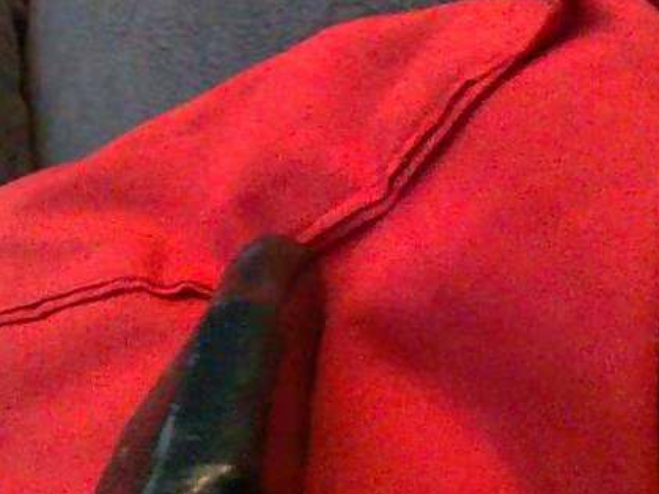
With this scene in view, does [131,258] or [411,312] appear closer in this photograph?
[411,312]

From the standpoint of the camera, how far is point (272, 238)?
9.7cm

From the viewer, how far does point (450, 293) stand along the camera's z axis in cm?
7.7

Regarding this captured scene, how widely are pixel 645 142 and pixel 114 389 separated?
0.084 m

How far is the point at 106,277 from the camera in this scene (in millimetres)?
107

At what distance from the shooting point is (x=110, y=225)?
0.383ft

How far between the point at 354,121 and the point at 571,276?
5.0 cm

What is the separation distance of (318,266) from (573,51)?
0.047 metres

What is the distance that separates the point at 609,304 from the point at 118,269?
0.078 meters

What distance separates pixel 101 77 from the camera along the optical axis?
19.0 centimetres

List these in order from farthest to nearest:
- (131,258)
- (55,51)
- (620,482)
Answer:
1. (55,51)
2. (131,258)
3. (620,482)

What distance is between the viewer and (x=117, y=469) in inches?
2.42

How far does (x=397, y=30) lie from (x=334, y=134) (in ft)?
0.067

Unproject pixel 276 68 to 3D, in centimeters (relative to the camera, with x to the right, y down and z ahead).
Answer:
(-1.0, -3.3, 12.0)

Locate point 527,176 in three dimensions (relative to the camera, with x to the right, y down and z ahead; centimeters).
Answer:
(2.4, -0.9, 7.7)

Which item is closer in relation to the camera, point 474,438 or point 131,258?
point 474,438

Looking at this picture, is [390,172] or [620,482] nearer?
[620,482]

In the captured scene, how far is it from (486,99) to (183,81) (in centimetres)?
9.8

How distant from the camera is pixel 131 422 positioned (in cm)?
6.8

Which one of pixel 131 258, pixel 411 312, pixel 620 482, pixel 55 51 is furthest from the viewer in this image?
pixel 55 51

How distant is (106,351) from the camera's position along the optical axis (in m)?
0.102

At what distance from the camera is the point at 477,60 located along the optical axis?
0.090 m

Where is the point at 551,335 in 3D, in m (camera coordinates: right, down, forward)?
(0.024, 0.010, 0.066)
